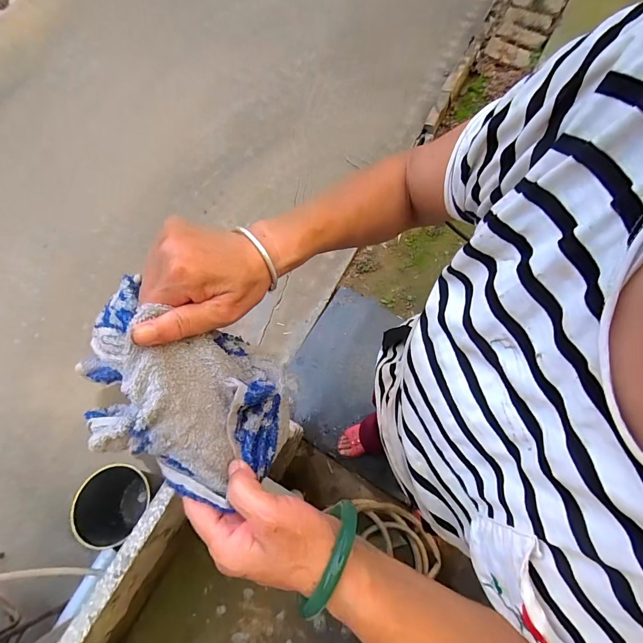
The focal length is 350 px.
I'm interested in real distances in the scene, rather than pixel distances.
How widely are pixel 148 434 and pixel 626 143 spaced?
32.8cm

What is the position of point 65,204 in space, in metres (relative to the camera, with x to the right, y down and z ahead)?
(-1.230, -0.565, 1.666)

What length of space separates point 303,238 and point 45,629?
4.935 feet

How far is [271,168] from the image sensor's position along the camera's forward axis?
171.7 cm

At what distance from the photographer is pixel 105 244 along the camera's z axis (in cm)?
169.3

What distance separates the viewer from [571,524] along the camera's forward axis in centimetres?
20.0

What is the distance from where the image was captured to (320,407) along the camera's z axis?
1.348 meters

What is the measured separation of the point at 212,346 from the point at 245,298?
0.143 ft

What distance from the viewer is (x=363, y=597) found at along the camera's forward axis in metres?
0.230

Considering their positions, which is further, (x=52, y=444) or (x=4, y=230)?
(x=4, y=230)

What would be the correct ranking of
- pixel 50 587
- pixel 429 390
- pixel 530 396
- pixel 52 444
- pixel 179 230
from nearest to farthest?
pixel 530 396 < pixel 179 230 < pixel 429 390 < pixel 50 587 < pixel 52 444

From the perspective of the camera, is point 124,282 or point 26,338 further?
point 26,338

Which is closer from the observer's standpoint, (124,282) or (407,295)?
(124,282)

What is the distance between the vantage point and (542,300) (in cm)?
20.4

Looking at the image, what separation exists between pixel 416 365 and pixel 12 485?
5.307 ft

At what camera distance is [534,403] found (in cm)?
22.2

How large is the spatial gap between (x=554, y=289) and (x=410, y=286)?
1327 millimetres

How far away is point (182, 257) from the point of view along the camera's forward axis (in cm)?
23.3

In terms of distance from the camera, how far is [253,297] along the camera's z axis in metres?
0.269

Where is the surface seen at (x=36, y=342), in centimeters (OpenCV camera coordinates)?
(-122.0, 8.7, 151.1)

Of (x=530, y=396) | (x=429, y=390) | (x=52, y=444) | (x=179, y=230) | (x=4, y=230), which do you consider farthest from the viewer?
(x=4, y=230)

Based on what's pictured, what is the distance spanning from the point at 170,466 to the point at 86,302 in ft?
5.488

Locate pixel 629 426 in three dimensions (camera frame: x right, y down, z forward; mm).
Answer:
(145, 49, 163)
